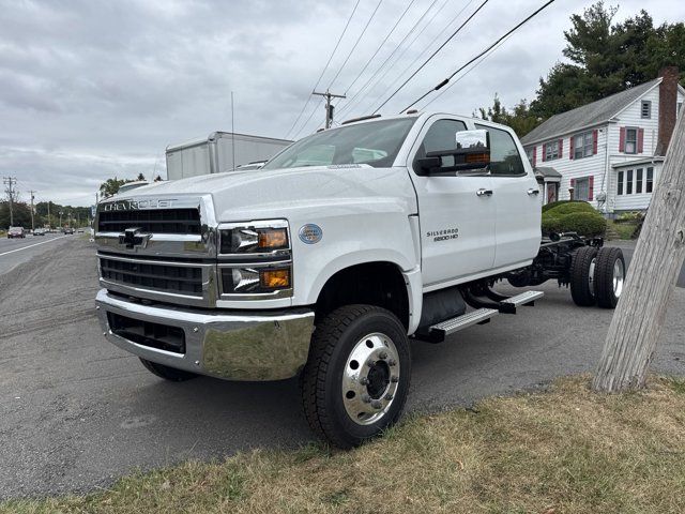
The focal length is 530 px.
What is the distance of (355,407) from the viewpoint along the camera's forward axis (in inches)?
117

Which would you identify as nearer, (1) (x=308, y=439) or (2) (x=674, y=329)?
(1) (x=308, y=439)

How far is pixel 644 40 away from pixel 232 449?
5399cm

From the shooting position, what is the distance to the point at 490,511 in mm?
2426

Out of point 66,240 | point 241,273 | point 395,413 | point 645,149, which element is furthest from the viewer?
point 66,240

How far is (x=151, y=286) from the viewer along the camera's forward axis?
3.09 meters

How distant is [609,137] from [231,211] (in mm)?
31210

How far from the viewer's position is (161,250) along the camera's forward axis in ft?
9.58

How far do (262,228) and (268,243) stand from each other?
8 cm

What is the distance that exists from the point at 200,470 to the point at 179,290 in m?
1.00

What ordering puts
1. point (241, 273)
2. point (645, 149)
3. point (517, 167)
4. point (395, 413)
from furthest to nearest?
point (645, 149), point (517, 167), point (395, 413), point (241, 273)

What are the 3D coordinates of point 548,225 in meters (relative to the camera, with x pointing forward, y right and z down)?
(19.59, 7.65, -1.17)

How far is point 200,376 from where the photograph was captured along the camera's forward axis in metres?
4.53

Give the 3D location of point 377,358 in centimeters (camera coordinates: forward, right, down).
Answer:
(308, 20, 59)

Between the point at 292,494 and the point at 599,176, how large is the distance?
31.8 metres

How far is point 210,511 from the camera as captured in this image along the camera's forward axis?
98.7 inches

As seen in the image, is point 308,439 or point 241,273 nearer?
point 241,273

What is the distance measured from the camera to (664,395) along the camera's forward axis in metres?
3.63

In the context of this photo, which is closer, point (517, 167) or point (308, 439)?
point (308, 439)

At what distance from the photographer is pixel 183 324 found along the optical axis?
108 inches

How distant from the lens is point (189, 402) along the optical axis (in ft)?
13.1

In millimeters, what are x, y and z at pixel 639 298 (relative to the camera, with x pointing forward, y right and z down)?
(3668, 2066, 287)

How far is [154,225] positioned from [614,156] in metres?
31.5
